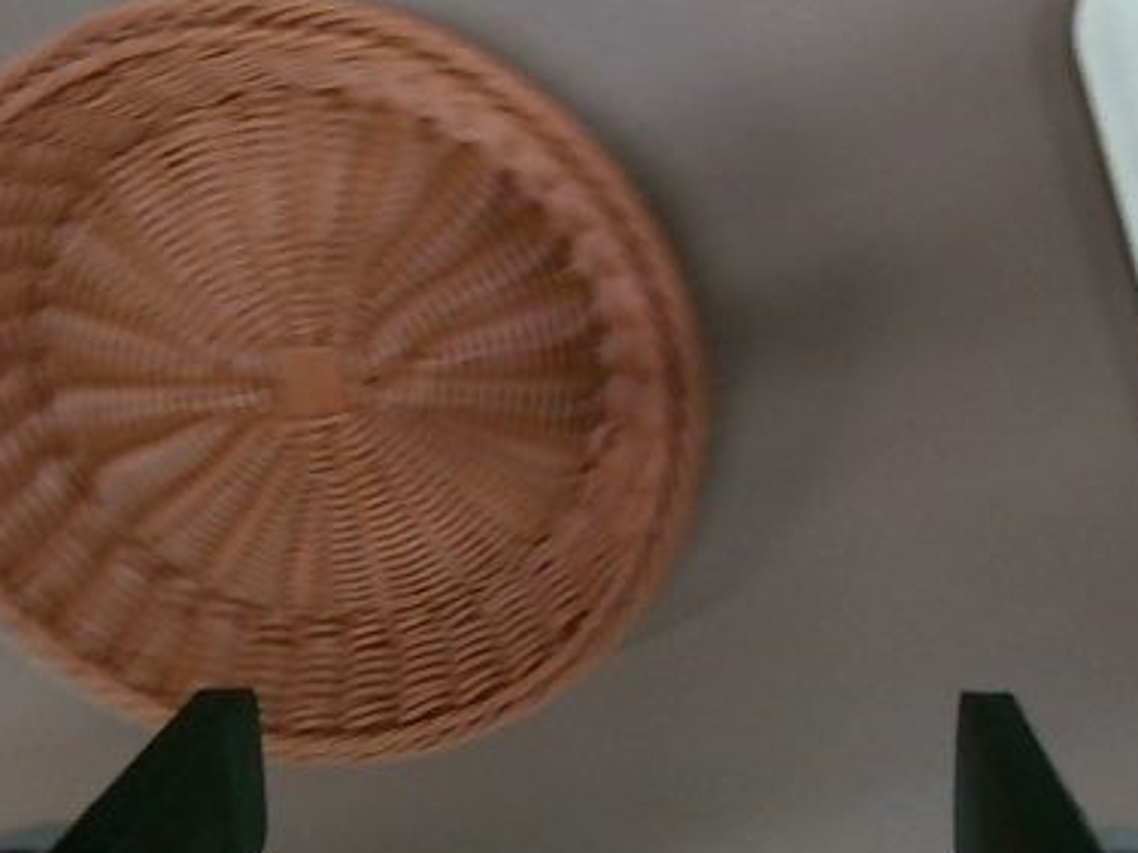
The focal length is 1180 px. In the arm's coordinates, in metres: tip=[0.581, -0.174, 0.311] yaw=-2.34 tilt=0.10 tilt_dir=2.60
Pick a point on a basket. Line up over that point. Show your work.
Basket: at (289, 377)
Where the gripper would land: (649, 294)
Gap right in the image: about -0.141 m
Gap up in the image: about -0.043 m
Image right, in the arm's axes = (cos(yaw), sin(yaw)) = (cos(-2.34), sin(-2.34)) = (-0.696, -0.718)
Image up, in the arm's axes = (-sin(yaw), cos(yaw)) = (0.718, -0.696)
Move = gap right * image right + gap up * image up = -0.141 * (-0.696, -0.718) + (-0.043) * (0.718, -0.696) = (0.067, 0.131) m
Target = tip + move = (0.581, -0.174) + (0.067, 0.131) = (0.648, -0.043) m
Length of the move = sqrt(0.067^2 + 0.131^2) = 0.147 m
Lined up before the move (within 0.02 m)? 0.147 >= 0.02, so no
